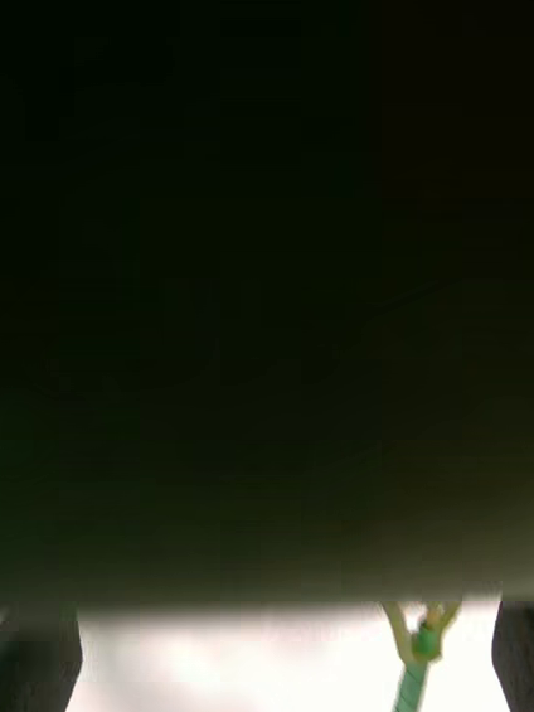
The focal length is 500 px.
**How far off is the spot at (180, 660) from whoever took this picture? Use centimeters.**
12.0 cm

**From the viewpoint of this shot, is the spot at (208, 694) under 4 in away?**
no

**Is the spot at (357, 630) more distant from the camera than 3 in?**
yes

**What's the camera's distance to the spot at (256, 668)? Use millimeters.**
121 mm

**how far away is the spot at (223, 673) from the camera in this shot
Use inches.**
4.8 in

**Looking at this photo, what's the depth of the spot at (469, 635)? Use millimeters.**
124 mm

